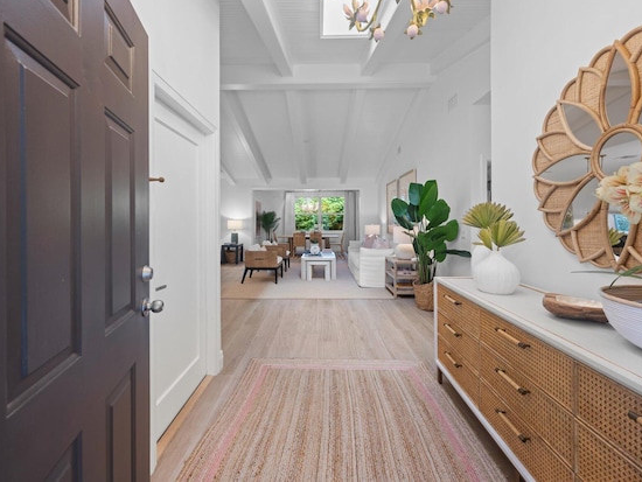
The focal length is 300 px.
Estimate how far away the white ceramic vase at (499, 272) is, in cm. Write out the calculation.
Edge pixels: (473, 272), (519, 272)
Physical size ≈ 25.8 cm
Apparent size = 519 − 473 = 46 px
Depth = focal length × physical size / apparent size = 300 × 25.8 / 46 = 168.3 cm
